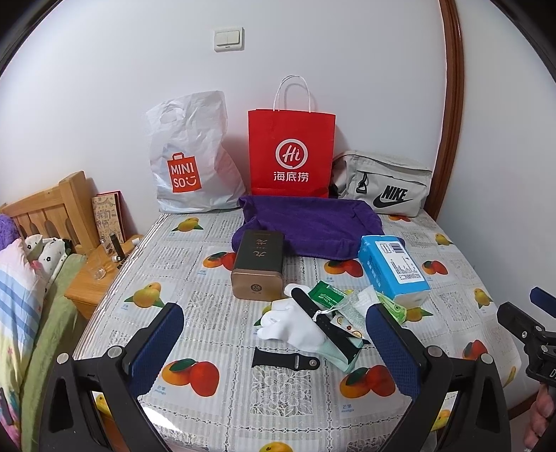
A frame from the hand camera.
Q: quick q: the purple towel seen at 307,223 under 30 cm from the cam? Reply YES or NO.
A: NO
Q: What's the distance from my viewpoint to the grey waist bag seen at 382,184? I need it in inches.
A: approx. 23.0 in
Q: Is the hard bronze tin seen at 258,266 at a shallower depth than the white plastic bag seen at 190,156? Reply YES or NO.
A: YES
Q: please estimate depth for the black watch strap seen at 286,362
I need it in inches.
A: approx. 10.1 in
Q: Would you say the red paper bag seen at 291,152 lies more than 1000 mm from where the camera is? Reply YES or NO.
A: NO
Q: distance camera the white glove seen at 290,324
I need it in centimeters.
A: approx. 26.2 cm
